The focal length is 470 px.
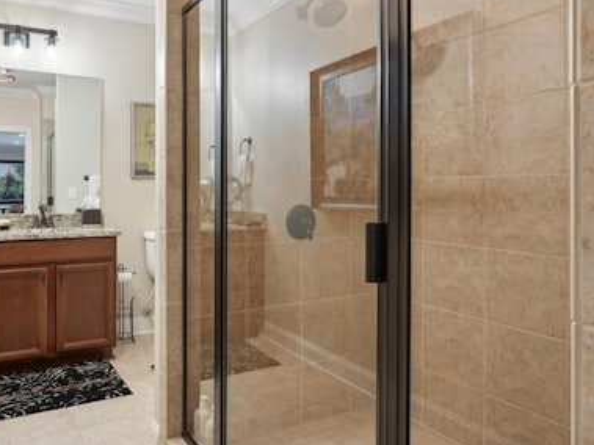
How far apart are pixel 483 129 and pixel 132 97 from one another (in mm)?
2693

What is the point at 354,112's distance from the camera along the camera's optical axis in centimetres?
143

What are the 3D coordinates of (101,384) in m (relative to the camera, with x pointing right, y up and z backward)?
(-1.16, -0.96, -2.73)

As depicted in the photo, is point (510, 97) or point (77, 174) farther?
point (77, 174)

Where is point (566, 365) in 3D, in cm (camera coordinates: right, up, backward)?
(93, -50, -186)

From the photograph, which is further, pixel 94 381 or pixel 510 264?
pixel 94 381

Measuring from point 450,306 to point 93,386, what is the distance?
6.59ft

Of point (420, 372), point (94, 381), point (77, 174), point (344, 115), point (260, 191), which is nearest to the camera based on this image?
point (344, 115)

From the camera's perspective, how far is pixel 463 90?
6.72ft

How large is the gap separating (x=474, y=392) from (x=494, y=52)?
4.51 ft

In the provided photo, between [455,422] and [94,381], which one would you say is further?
[94,381]

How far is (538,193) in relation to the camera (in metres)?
1.89

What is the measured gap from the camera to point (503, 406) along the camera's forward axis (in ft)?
6.63

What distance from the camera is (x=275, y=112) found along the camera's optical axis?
1.80m

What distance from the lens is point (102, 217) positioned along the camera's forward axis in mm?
3525

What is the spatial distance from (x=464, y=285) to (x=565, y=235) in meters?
0.45

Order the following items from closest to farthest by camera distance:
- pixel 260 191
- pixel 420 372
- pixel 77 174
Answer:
pixel 260 191
pixel 420 372
pixel 77 174

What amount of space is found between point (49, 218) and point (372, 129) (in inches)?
116

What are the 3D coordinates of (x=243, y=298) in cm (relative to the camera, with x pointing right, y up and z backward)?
(-22, -30, -187)

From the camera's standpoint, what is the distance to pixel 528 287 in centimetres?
194

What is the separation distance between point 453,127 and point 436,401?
1.15m

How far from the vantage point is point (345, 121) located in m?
1.50

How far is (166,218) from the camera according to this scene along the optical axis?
77.4 inches
